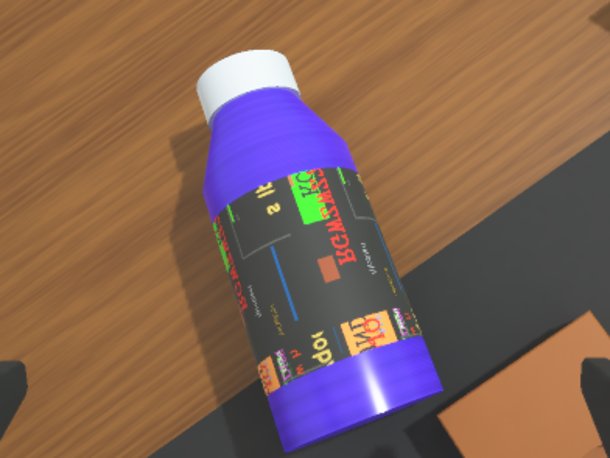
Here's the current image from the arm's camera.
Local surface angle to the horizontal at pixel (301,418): 32 deg
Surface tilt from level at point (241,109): 24 deg
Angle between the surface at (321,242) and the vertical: 69 deg
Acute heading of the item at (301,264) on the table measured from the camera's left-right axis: 70 deg
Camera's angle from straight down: 18 deg
